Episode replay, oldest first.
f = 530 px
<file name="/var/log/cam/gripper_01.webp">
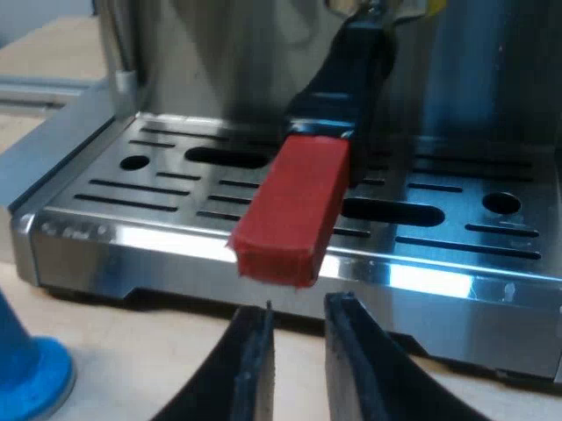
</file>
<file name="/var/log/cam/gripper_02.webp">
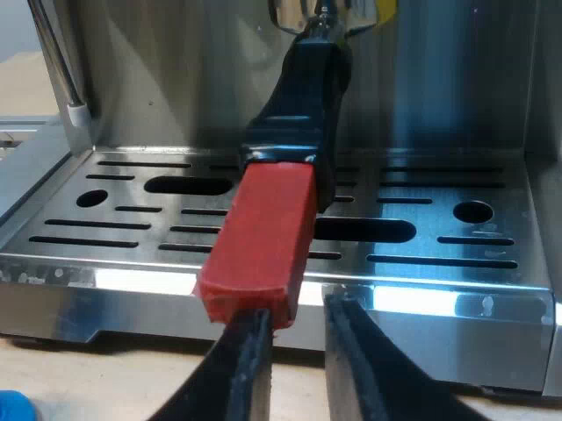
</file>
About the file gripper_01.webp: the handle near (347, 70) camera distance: 0.18m
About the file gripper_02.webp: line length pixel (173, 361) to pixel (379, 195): 0.15m
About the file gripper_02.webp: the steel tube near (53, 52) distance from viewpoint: 0.33m
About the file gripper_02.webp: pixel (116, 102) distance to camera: 0.36m
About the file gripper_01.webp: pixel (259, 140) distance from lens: 0.36m
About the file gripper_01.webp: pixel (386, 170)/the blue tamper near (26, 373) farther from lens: pixel (386, 170)
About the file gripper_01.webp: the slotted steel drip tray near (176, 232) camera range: 0.29m
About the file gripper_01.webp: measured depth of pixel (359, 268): 0.26m
